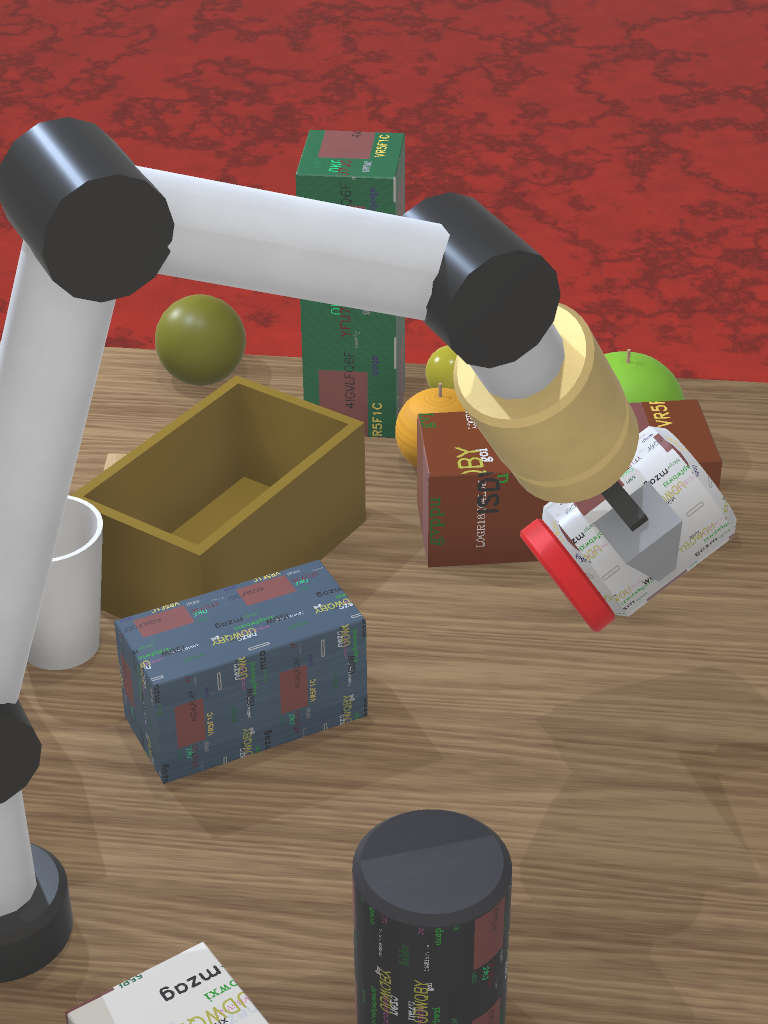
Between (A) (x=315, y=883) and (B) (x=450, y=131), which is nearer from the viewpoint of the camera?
(A) (x=315, y=883)

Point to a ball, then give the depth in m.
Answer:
[200,340], 1.383 m

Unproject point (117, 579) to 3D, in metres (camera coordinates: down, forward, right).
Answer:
(0.042, 1.188, -0.164)

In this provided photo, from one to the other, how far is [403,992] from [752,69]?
3.433 metres

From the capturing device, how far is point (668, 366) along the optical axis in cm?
308.0

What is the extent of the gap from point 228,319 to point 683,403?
0.341m

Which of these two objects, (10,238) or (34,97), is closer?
(10,238)

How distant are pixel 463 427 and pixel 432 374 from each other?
15.0cm

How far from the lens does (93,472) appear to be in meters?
1.337

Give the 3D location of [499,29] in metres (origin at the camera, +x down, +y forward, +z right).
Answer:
(-1.057, 4.219, 0.253)

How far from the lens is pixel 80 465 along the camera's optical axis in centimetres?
134.4

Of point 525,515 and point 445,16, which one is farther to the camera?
point 445,16

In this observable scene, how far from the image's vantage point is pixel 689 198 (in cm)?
355.7

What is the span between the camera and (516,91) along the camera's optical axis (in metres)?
3.951

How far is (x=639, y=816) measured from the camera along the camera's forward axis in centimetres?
106.4

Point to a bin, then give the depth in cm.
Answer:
(219,483), 130.3 cm

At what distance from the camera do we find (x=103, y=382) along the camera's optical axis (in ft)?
4.699

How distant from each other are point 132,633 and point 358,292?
335mm

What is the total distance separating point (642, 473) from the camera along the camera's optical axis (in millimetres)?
1020
